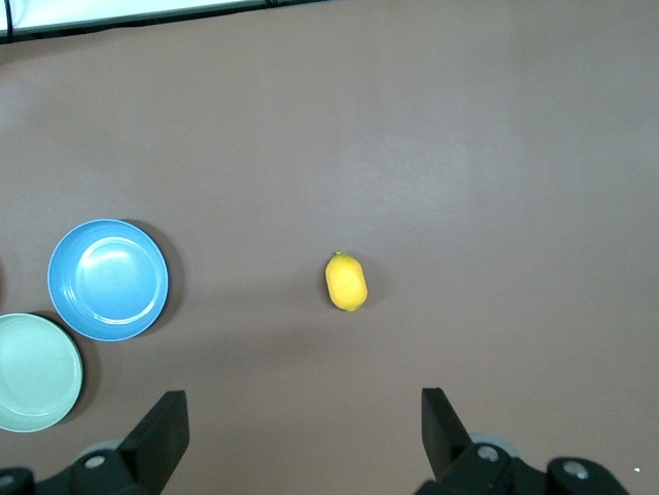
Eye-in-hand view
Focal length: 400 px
<question>Shooting from very close at one fixed distance, which of the lemon at 344,273 or the blue plate at 108,281 would need more photos stitched together to cover all of it?</question>
<answer>the blue plate</answer>
<question>Swinging the camera left or right: which one points it more at the blue plate at 108,281?</question>
<answer>left</answer>
<question>A puck slides from the blue plate at 108,281 horizontally toward the left border of the image. Will it go over the image's central vertical line?</question>
<answer>no</answer>
<question>The left gripper takes the blue plate at 108,281 and the right gripper takes the lemon at 344,273, both held across their width. Which gripper is opened further, left arm or right arm?</question>
<answer>left arm</answer>
